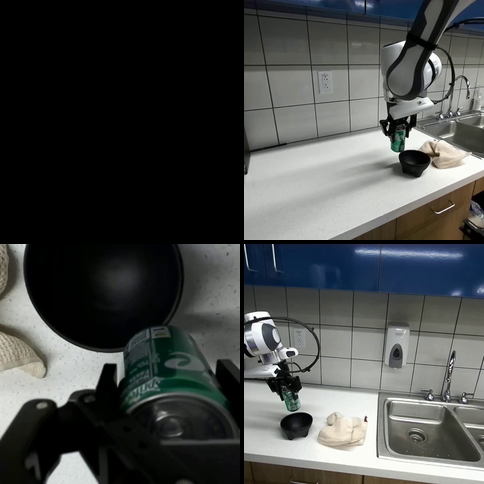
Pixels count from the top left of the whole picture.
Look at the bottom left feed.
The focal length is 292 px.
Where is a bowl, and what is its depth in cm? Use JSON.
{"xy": [102, 284], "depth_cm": 26.7}
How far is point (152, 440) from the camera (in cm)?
9.0
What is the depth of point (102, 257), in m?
0.255
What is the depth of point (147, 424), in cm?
12.9
